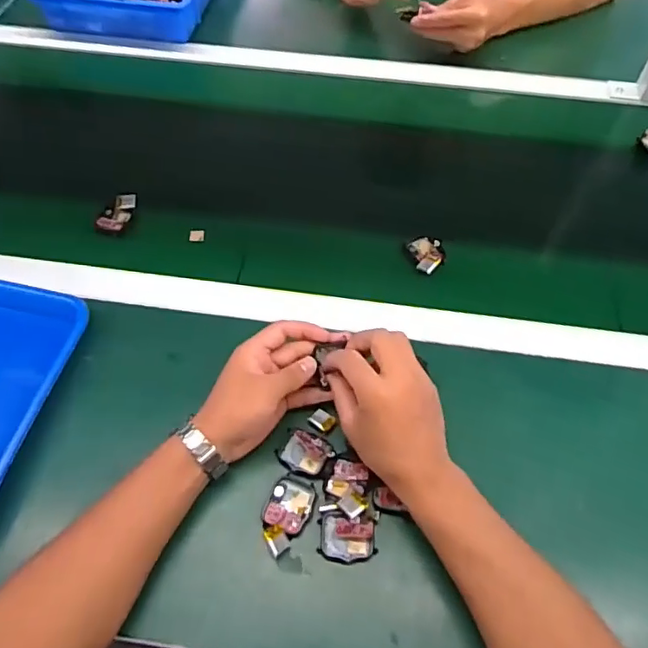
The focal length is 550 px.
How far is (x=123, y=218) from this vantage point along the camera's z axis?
0.635 m

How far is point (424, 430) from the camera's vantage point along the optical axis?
42.7 cm

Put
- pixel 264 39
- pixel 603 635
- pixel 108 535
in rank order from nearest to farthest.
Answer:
pixel 603 635
pixel 108 535
pixel 264 39

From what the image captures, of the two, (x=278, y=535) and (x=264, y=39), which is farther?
(x=264, y=39)

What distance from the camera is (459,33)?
78.1cm

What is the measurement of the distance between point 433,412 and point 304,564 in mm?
163

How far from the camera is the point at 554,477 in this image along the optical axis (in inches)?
19.97

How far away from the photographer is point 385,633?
424 mm

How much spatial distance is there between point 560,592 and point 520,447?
162 millimetres

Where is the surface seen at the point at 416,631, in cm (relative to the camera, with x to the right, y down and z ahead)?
(7.1, 23.5, 42.2)

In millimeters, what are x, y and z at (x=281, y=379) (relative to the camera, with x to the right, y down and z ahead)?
(-35, 47, 458)

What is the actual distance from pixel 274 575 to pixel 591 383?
0.340 meters

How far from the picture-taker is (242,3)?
979 mm

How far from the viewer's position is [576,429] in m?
0.520

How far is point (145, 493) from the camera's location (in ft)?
1.375

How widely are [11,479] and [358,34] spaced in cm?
85.3

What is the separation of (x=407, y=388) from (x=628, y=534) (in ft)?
0.829

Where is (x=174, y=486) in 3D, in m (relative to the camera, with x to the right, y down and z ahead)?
(-0.116, 0.126, 0.428)

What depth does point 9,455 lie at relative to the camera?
0.462 meters

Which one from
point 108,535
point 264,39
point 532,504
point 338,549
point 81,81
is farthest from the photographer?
point 264,39

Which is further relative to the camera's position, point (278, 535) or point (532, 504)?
point (532, 504)

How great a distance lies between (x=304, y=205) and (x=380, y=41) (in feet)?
1.079

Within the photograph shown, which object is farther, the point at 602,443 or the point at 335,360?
the point at 602,443
